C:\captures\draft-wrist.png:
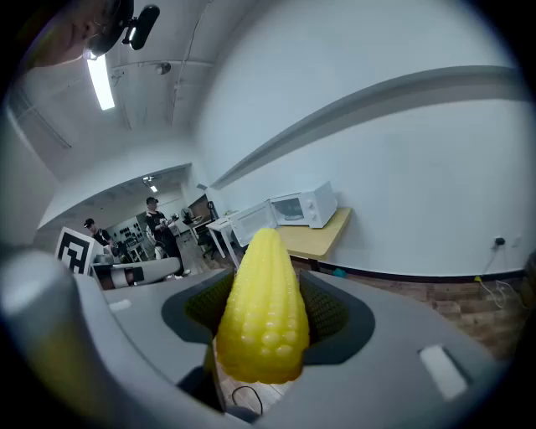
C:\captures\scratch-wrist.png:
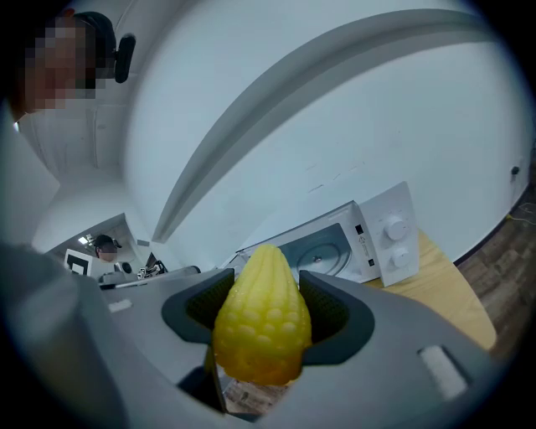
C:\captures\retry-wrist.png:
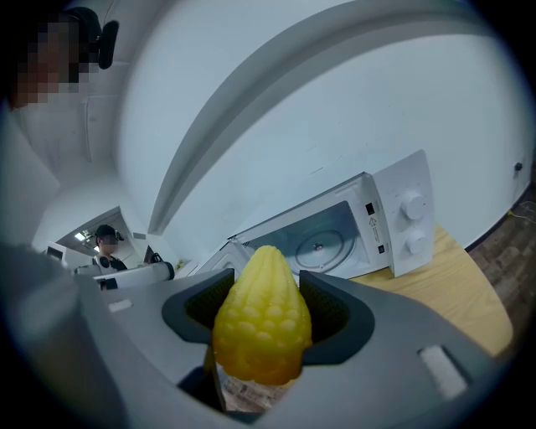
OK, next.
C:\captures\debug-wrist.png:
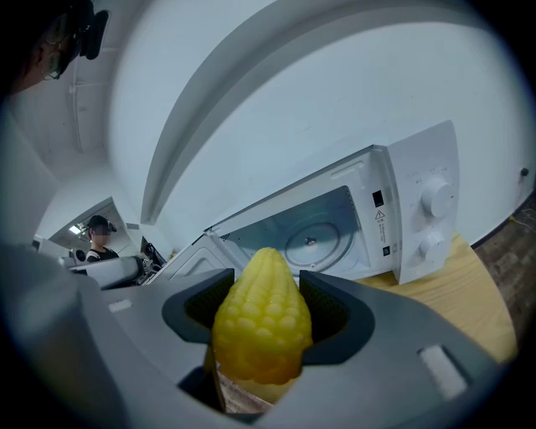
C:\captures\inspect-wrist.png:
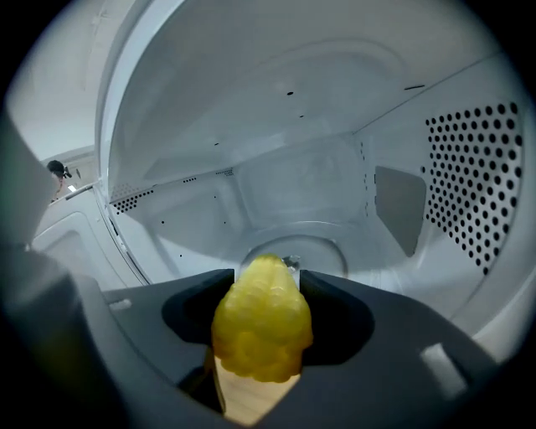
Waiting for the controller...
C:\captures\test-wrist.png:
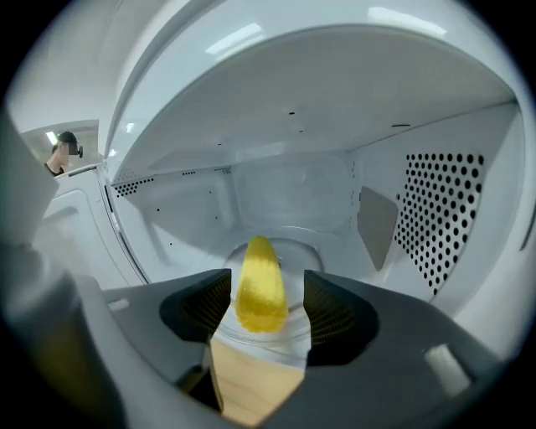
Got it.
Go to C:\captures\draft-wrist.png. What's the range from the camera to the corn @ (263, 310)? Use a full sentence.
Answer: As far as I can tell, the corn @ (263, 310) is 61 millimeters from the camera.
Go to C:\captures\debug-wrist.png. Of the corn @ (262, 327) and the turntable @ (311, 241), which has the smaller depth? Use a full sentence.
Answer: Looking at the corn @ (262, 327) and the turntable @ (311, 241), the camera sits closer to the corn.
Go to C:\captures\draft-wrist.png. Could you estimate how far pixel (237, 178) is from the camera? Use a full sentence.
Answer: Pixel (237, 178) has a depth from the camera of 1997 millimeters.
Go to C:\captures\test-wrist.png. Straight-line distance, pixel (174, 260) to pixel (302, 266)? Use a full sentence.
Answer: Measured in 3D, the distance from pixel (174, 260) to pixel (302, 266) is 225 millimeters.
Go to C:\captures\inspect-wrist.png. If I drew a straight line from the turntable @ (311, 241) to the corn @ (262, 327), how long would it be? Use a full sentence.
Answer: The actual distance between the turntable @ (311, 241) and the corn @ (262, 327) is close to 193 millimeters.
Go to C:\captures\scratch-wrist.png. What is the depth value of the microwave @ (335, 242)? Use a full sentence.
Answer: The microwave @ (335, 242) lies at roughly 458 millimeters from the camera.
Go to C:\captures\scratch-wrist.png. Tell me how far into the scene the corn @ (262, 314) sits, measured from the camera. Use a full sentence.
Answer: The corn @ (262, 314) is at a depth of 60 millimeters.
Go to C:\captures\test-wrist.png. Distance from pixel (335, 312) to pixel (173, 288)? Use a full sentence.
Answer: A straight line from pixel (173, 288) to pixel (335, 312) would be 80 millimeters long.
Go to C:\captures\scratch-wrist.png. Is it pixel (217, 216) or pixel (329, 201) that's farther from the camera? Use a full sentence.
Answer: When pixel (217, 216) and pixel (329, 201) are compared by camera distance, the farther is pixel (217, 216).
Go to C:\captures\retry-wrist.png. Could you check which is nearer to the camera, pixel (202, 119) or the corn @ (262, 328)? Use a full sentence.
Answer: Between the corn @ (262, 328) and pixel (202, 119), the nearer to the camera turns out to be the corn @ (262, 328).
